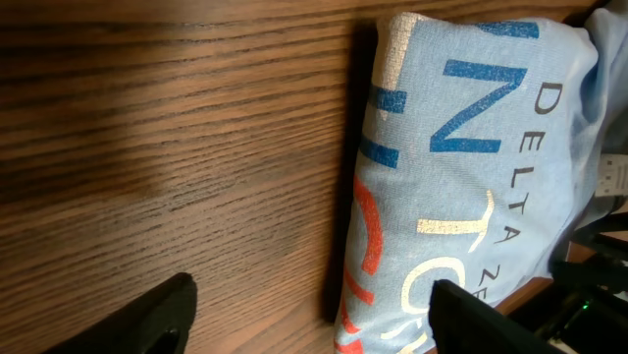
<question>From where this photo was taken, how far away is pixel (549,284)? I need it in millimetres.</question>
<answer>I'd say 380 mm.</answer>
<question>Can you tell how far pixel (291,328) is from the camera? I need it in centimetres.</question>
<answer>18.1 cm.</answer>
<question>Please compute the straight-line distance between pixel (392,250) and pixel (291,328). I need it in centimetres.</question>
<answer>Around 8.6 cm.</answer>
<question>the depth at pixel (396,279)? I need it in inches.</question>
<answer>5.5 in from the camera.</answer>
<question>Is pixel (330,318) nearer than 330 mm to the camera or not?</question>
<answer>Yes</answer>
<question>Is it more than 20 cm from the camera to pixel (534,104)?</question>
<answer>No</answer>
